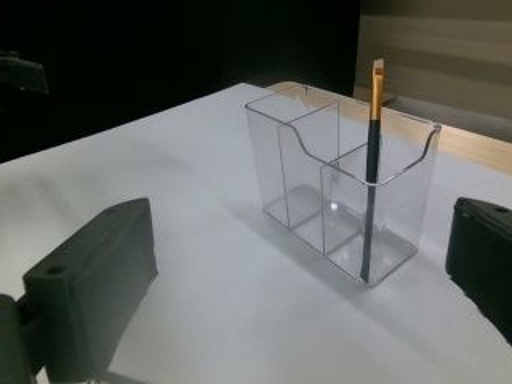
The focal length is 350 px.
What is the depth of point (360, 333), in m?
0.207
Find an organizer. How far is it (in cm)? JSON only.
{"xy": [306, 122], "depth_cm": 25.0}
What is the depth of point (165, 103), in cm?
91.7
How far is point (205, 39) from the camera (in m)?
0.916
